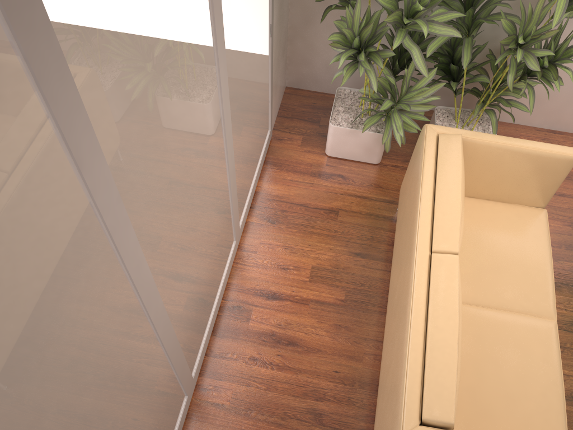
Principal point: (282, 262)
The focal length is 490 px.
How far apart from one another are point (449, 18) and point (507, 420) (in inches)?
81.5

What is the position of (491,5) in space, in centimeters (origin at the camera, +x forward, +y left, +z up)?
(277, -117, 144)

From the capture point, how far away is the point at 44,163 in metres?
0.99

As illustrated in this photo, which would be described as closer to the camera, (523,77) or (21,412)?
(21,412)

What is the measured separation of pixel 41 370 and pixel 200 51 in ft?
4.06

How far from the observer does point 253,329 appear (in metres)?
2.98

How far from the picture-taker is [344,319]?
3030 mm

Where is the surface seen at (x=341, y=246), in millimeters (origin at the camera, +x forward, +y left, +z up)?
(3309, -393, 110)

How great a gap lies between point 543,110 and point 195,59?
314 centimetres

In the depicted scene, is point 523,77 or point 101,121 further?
point 523,77

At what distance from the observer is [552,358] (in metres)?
2.49

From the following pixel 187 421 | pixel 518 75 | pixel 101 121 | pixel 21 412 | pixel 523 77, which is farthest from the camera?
pixel 518 75

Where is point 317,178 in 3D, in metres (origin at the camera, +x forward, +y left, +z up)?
(3.61, -0.25, 0.62)

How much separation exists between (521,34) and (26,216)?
8.26 ft

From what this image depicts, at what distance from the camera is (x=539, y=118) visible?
3885 millimetres

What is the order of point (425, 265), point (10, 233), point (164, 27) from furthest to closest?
point (425, 265), point (164, 27), point (10, 233)

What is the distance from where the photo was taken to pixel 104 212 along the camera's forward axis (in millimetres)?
1272

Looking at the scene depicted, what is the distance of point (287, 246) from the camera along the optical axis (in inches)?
130

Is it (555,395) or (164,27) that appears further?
(555,395)

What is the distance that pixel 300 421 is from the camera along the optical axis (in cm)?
271

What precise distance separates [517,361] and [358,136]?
1.84 m

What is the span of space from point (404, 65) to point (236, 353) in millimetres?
2214

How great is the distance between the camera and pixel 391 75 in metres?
3.01
